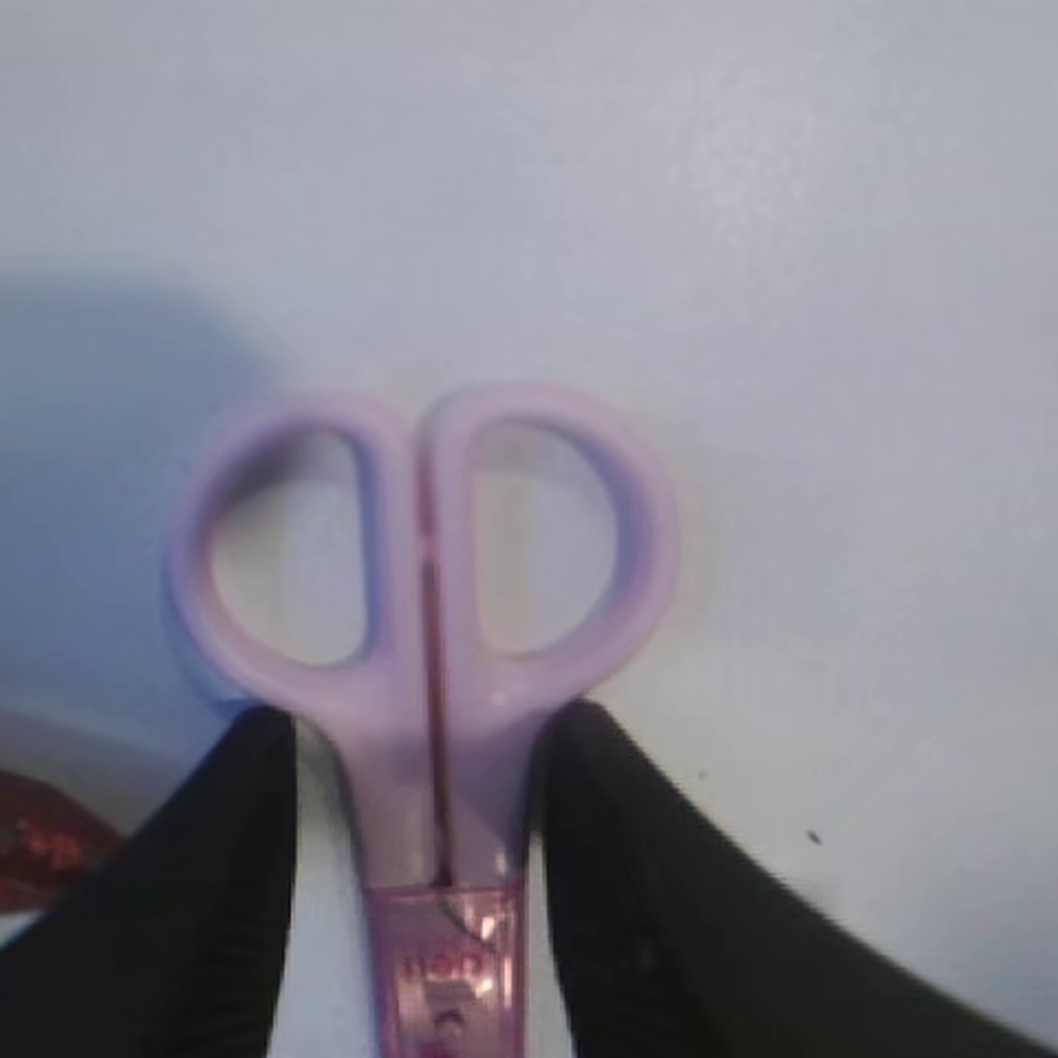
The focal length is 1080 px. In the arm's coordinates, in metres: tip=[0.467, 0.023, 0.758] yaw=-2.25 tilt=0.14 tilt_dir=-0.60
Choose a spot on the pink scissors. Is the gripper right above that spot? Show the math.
Pink scissors: at (422, 598)
Spot straight below the gripper: (419, 779)
Error right in the picture ≈ 0.000 m
Error up in the picture ≈ 0.023 m
Picture right, in the arm's axes = (cos(yaw), sin(yaw)) = (cos(-2.25), sin(-2.25)) = (-0.628, -0.778)
Picture up, in the arm's axes = (-sin(yaw), cos(yaw)) = (0.778, -0.628)
Move = error right · picture right + error up · picture up = 0.000 · (-0.628, -0.778) + 0.023 · (0.778, -0.628) = (0.018, -0.014) m
Goal = tip + move = (0.467, 0.023) + (0.018, -0.014) = (0.485, 0.009) m
Distance to move = √(0.018² + (-0.014)²) = 0.023 m
Lined up (within 0.02 m)? 0.023 ≥ 0.02, so no
